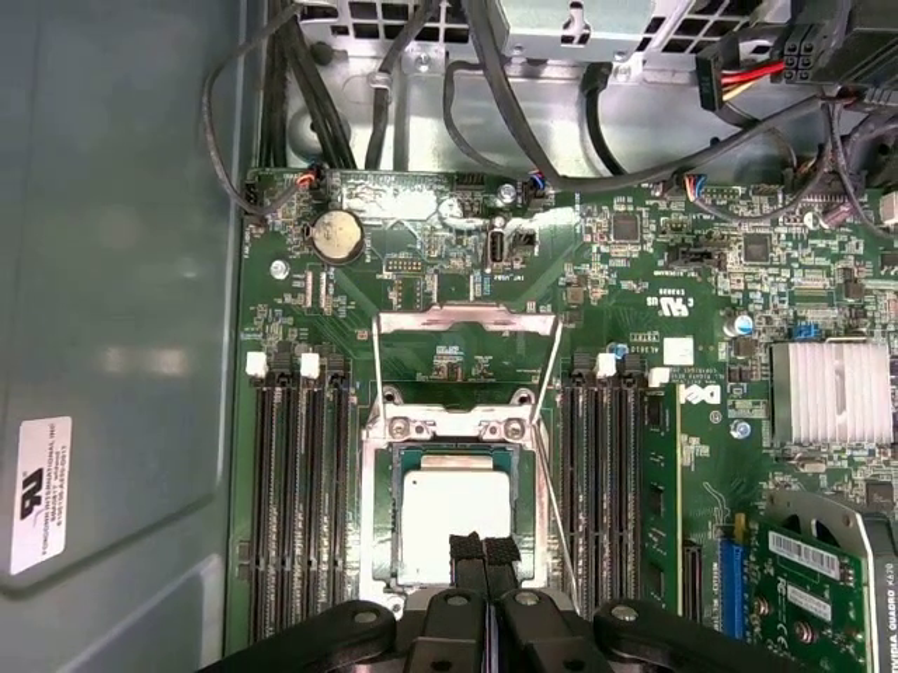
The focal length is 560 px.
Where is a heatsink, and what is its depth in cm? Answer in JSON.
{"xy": [831, 386], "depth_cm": 22.4}
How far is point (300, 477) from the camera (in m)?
0.223
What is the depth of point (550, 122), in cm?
25.6
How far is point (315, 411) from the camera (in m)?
0.224
